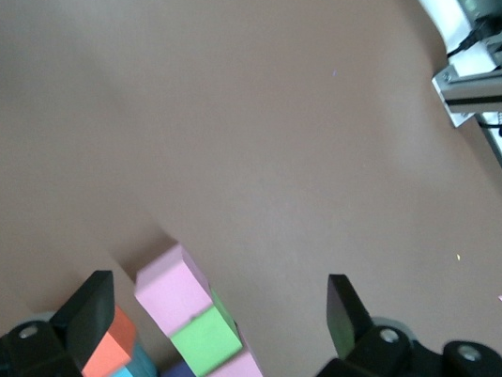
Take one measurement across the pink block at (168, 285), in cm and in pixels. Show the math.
True size ≈ 7.9 cm
Opposite edges: (152, 262), (192, 317)
Apparent size = sqrt((192 - 152)^2 + (317 - 262)^2) = 68 px
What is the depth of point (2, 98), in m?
0.39
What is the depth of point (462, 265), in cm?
53.9
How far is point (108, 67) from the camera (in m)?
0.41
